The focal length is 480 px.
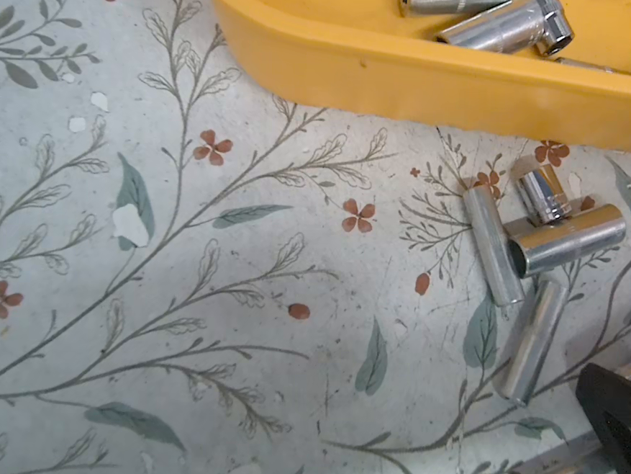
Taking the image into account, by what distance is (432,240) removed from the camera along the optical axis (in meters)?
0.191

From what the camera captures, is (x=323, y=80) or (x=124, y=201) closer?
(x=323, y=80)

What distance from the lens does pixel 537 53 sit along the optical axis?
208mm

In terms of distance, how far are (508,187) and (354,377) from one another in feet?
0.319

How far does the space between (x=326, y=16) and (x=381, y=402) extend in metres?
0.149

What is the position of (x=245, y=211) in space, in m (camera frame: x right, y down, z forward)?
(-0.025, -0.009, 0.193)

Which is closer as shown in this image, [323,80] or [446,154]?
[323,80]

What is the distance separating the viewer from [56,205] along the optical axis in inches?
7.59

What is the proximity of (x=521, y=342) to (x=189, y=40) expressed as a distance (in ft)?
0.571

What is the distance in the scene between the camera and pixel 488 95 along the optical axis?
0.531ft

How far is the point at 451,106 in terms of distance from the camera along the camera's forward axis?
0.577ft

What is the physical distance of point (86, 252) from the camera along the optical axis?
0.621ft

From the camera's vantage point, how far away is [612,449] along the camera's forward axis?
161 millimetres

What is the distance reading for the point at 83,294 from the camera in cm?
18.6

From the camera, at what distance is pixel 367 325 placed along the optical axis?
0.604 ft

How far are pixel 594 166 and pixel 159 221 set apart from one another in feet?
0.596

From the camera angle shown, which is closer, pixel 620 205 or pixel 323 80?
pixel 323 80

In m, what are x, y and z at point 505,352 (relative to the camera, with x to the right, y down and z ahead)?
(0.075, 0.043, 0.182)

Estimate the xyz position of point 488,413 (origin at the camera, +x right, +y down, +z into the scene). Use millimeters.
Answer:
(67, 63, 177)

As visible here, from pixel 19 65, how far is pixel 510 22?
0.641 ft

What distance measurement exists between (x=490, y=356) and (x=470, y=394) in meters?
0.016
